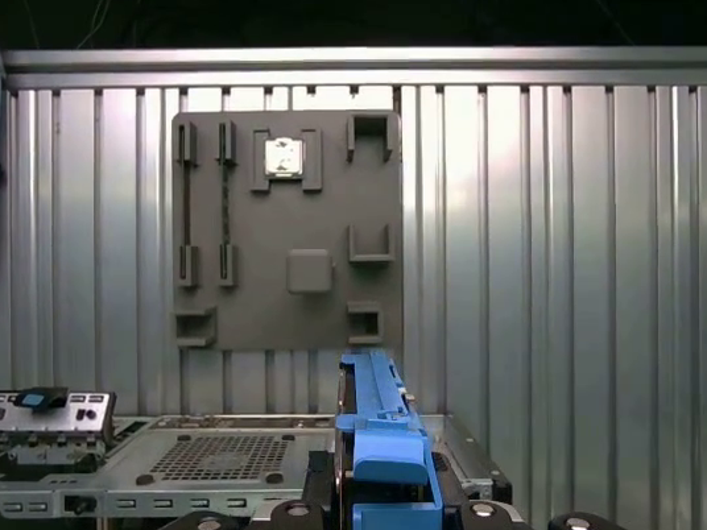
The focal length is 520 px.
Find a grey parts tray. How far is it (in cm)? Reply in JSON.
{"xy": [288, 195], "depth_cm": 47.0}
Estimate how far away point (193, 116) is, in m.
0.470
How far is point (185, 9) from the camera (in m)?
1.295
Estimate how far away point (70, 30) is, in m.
1.298
